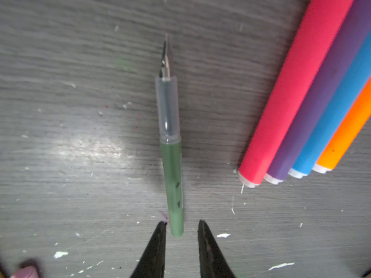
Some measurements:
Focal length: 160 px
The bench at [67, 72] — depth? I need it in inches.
Roughly 2.8 inches

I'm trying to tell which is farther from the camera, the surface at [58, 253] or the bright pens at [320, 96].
The surface at [58, 253]

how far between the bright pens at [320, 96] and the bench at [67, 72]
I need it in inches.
Roughly 4.8 inches

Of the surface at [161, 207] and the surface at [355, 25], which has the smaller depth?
The surface at [355, 25]

